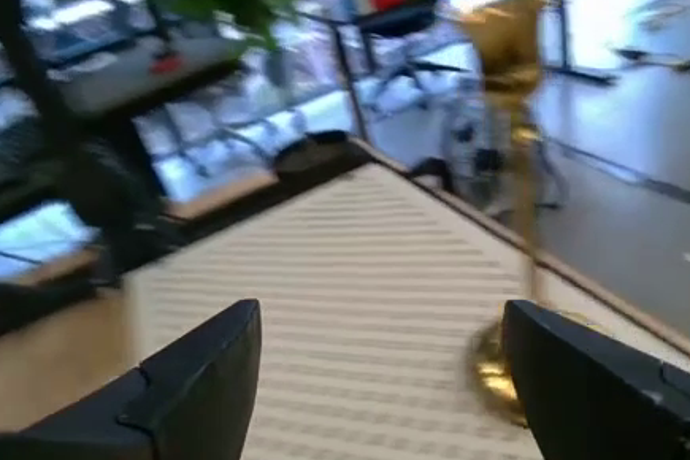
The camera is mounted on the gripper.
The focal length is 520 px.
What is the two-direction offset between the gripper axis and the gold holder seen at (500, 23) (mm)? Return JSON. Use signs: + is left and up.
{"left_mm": -37, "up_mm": 60}

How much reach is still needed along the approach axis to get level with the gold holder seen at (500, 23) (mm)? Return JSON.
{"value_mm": 71}

